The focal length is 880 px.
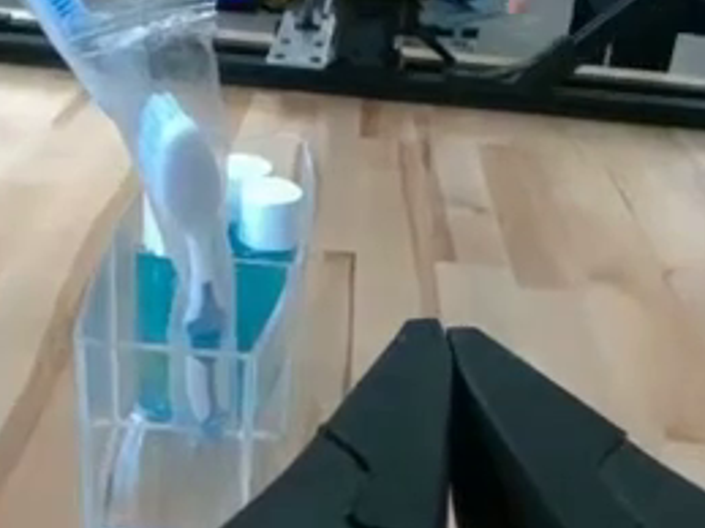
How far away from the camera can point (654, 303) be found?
1.529 feet

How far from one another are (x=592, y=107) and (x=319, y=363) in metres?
0.442

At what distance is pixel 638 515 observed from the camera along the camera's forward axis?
0.205 feet

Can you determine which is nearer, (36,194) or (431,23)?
(36,194)

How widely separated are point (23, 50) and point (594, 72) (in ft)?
1.638

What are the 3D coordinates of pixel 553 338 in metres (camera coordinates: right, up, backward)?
(0.097, -0.036, -0.428)

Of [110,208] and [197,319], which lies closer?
[197,319]

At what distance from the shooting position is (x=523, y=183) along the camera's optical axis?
1.963ft

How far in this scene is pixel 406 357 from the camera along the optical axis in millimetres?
95

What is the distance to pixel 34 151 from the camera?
0.573 m

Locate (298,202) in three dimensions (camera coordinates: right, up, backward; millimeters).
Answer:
(-20, 23, -325)

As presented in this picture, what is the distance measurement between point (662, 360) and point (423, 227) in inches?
6.55

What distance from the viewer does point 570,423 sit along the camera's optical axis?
78 mm

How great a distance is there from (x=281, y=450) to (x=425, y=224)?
220mm

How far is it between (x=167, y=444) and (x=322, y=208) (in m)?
0.239

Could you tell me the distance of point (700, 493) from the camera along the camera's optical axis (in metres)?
0.066

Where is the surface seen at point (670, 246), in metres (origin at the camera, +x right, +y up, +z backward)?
(0.193, 0.011, -0.531)

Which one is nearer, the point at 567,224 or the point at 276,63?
the point at 567,224

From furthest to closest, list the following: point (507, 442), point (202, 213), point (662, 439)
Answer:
point (662, 439) → point (202, 213) → point (507, 442)

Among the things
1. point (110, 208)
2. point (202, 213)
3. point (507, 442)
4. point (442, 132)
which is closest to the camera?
point (507, 442)

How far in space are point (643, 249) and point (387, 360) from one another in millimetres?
466

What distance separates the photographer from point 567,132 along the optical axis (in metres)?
0.706

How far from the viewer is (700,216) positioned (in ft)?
1.894
